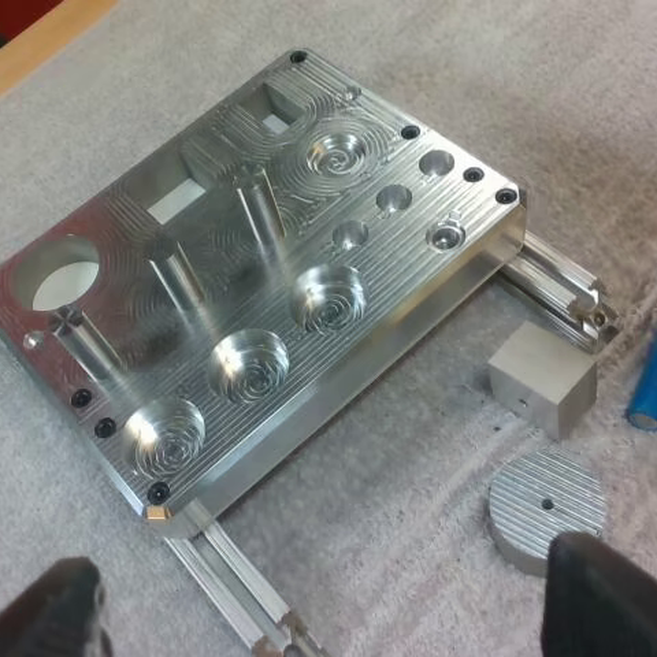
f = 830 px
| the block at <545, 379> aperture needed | 2 in. |
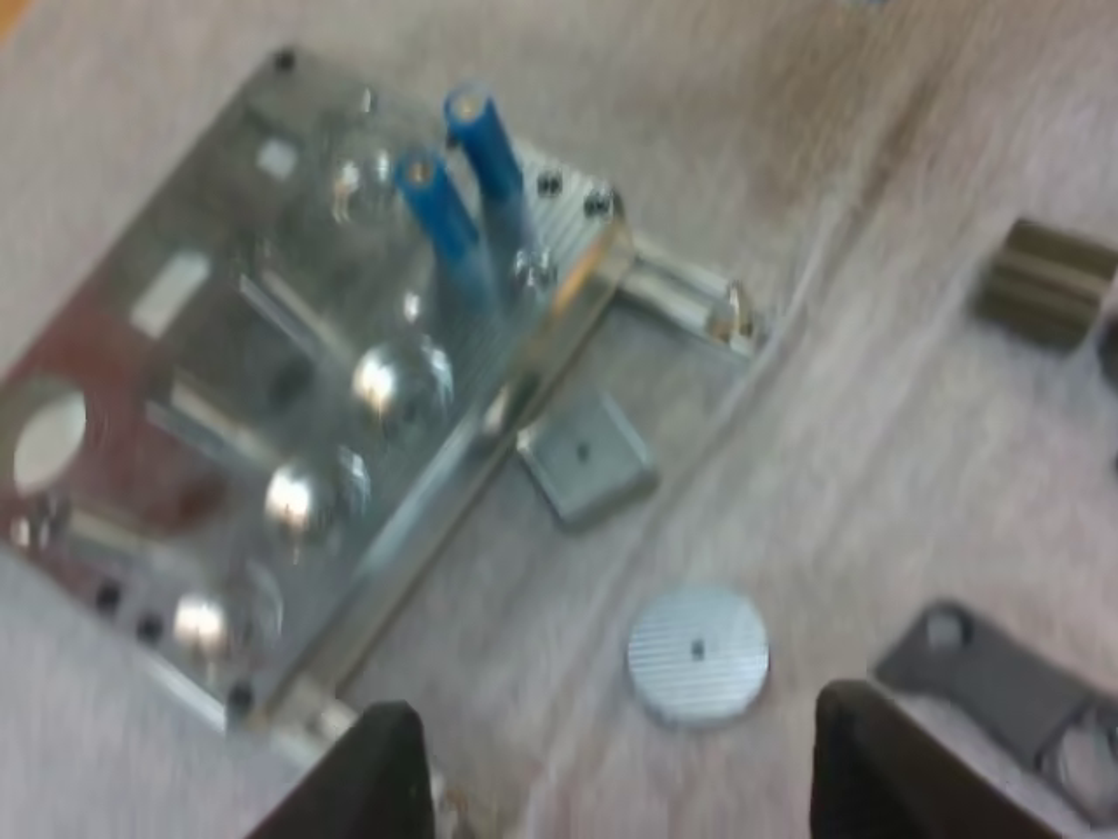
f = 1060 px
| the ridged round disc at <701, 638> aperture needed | 2 in. |
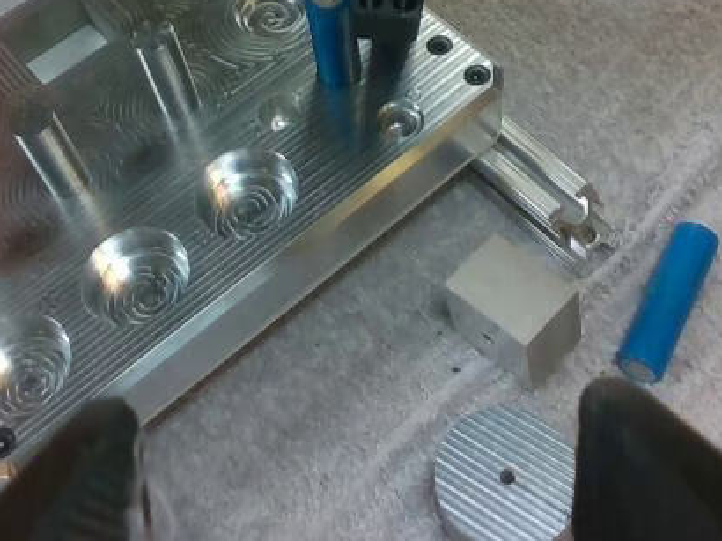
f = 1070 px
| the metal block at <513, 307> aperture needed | 2 in. |
